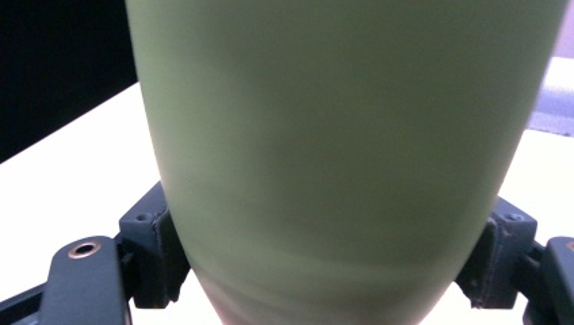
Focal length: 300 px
Seen from the camera, the spot at (75, 221) lies at a depth of 33 centimetres.
A string stretched from the spot at (176, 286) to the spot at (335, 299) would measure 4 centimetres.
The spot at (110, 197) is more remote from the camera than the spot at (335, 299) by 29 centimetres.
Looking through the camera, the spot at (108, 152) is about 42 centimetres away.
